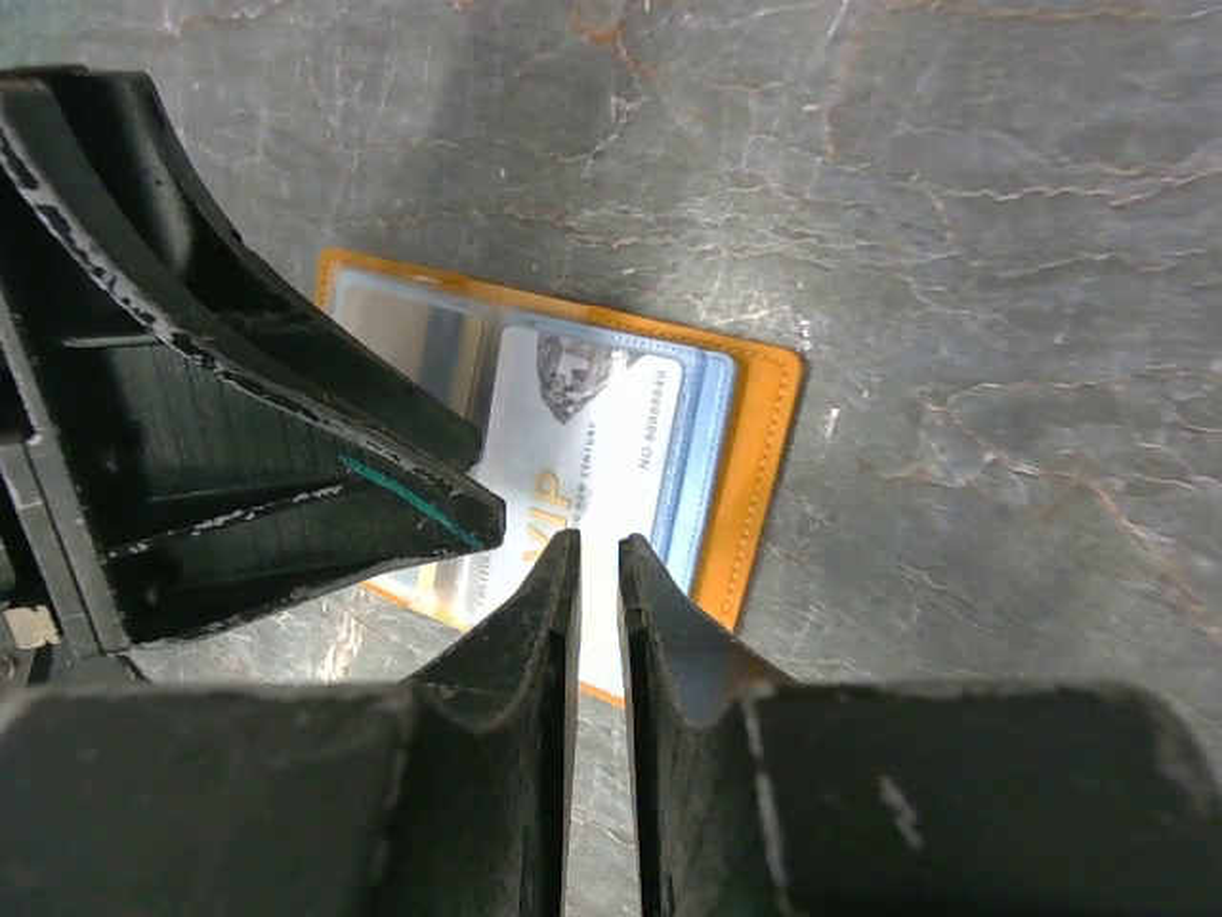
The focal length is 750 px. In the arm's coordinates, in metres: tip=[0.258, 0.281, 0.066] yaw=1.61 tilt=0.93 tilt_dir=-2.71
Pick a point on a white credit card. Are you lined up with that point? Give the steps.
White credit card: pixel (583, 411)
Going straight down, the gripper lands at: (678, 523)
Gap right in the picture ≈ -0.027 m
Gap up in the picture ≈ 0.028 m
Picture right, in the arm's axes = (cos(yaw), sin(yaw)) = (cos(1.61), sin(1.61)) = (-0.039, 0.999)
Picture up, in the arm's axes = (-sin(yaw), cos(yaw)) = (-0.999, -0.039)
Move = gap right × picture right + gap up × picture up = -0.027 × (-0.039, 0.999) + 0.028 × (-0.999, -0.039) = (-0.027, -0.028) m
Target = tip + move = (0.258, 0.281) + (-0.027, -0.028) = (0.231, 0.253) m
Length of the move = √((-0.027)² + (-0.028)²) = 0.039 m
Lined up (within 0.02 m)? 0.039 ≥ 0.02, so no
